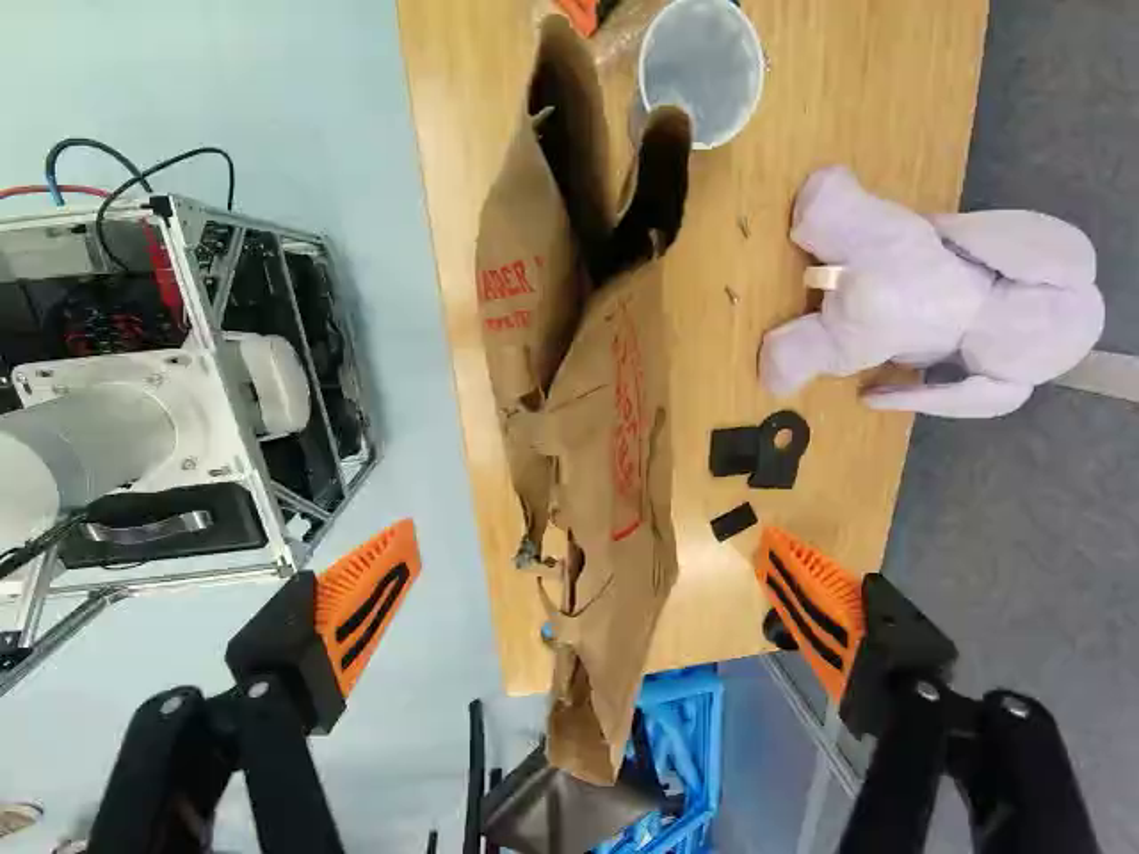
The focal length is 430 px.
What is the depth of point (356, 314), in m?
1.033
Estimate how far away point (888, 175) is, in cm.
45.9
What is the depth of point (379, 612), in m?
0.114
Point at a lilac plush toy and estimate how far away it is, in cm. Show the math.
Position in the image: (961, 306)
Edges: (914, 412), (960, 214)
Size in the image = √((960 - 914)² + (412 - 214)²) = 203 px
True size ≈ 20.0 cm
Depth = focal length × true size / size in the image = 430 × 20.0 / 203 = 42.4 cm
